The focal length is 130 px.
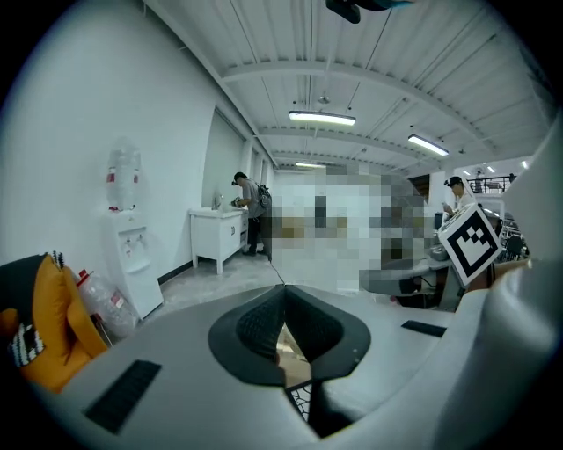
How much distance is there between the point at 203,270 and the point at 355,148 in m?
4.743

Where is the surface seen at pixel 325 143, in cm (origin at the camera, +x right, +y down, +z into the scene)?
(125.0, -231.5, 351.9)

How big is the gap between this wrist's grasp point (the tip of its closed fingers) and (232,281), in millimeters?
1681

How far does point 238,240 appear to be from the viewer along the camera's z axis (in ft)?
6.968

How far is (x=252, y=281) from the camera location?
5.144ft

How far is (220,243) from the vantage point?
156.8 cm

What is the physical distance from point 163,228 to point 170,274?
580mm

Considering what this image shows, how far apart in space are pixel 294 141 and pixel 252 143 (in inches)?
48.93

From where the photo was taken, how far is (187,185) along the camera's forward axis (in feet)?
4.699

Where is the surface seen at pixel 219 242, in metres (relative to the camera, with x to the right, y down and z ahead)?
(-0.788, 0.258, 1.549)

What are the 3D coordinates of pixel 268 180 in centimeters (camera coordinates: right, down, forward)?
(-49.7, -144.4, 454.3)

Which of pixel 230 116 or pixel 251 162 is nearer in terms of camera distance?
pixel 230 116

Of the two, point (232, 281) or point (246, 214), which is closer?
point (232, 281)

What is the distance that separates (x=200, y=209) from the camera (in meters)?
1.651

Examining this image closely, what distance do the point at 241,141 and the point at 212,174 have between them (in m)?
1.441

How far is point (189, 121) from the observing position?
1190mm

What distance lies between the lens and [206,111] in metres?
1.386

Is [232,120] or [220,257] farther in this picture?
[232,120]

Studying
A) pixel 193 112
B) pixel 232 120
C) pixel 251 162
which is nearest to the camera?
pixel 193 112

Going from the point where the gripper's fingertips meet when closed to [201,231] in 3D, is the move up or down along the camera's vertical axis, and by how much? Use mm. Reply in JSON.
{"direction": "down", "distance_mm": 78}

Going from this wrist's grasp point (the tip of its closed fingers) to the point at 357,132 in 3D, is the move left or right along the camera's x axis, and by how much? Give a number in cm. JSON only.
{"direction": "right", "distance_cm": 179.3}

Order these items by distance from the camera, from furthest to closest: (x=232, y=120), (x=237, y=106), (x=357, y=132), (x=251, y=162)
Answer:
1. (x=251, y=162)
2. (x=357, y=132)
3. (x=232, y=120)
4. (x=237, y=106)

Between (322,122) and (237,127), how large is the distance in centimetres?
189.5

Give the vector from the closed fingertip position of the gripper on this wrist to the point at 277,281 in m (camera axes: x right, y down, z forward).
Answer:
(-0.078, 0.735, 1.533)

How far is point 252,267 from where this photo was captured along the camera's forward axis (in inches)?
75.94

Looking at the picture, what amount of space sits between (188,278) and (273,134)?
3.484 metres

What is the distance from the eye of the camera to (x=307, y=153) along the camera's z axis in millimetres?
4392
